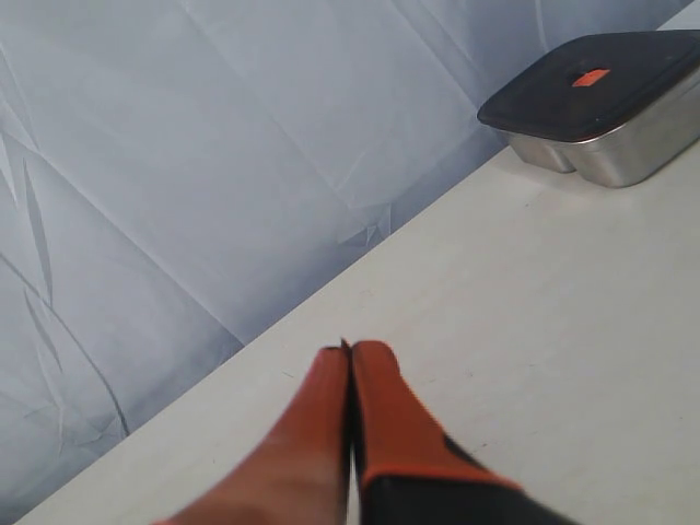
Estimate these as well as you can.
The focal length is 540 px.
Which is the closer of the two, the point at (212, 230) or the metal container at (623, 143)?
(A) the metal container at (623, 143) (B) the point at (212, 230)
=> A
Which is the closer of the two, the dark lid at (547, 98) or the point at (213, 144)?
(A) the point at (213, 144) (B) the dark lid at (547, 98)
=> B
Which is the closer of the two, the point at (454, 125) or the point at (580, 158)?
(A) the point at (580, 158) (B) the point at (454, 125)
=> A
